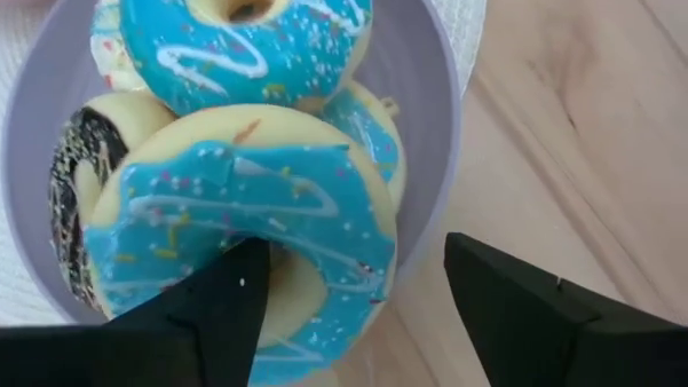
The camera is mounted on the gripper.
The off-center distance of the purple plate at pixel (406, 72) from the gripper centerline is 23 millimetres to the right.
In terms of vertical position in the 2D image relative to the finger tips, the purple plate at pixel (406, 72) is further up.
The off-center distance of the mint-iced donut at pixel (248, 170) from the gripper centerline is 27 millimetres to the left.
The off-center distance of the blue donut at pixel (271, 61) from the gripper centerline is 25 millimetres to the left.
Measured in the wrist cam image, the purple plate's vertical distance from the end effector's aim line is 45 millimetres up.
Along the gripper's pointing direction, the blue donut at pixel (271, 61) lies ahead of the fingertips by 14 millimetres.
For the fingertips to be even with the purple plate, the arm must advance 60 millimetres.
